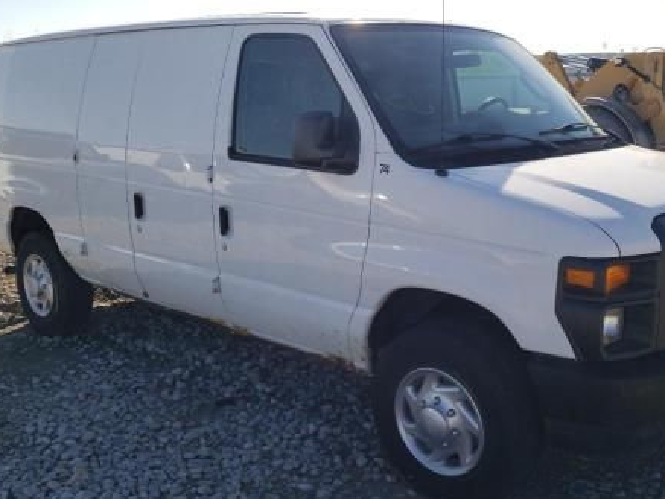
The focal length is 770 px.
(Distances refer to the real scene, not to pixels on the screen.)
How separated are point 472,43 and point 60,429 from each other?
3242 mm

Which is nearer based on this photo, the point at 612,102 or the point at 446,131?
the point at 446,131

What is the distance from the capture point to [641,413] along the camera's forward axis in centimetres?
296

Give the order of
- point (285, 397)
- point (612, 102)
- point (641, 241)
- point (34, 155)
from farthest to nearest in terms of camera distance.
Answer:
1. point (612, 102)
2. point (34, 155)
3. point (285, 397)
4. point (641, 241)

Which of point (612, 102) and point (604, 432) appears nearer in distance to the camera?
point (604, 432)

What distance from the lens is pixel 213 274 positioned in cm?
451

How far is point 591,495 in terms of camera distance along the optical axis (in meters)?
3.61

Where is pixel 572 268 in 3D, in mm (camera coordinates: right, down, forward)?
(938, 74, 2927)

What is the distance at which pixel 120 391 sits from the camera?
5005mm

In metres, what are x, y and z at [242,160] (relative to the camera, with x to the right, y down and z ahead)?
(-0.48, -0.48, 4.20)

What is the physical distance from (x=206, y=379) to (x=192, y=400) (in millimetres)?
307

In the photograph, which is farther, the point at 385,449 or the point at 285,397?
the point at 285,397

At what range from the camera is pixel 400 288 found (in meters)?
3.54

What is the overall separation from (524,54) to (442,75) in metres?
1.01

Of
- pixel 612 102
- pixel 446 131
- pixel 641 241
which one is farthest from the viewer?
pixel 612 102

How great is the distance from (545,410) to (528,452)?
247 mm

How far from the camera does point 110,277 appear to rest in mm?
5405

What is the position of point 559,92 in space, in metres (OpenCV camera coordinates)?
(1.36, -0.95, 4.50)

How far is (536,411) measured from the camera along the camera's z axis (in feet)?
10.6

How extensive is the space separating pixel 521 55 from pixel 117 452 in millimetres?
3267

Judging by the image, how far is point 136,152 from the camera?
15.9ft

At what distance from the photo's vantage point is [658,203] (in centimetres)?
312

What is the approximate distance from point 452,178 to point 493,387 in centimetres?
92
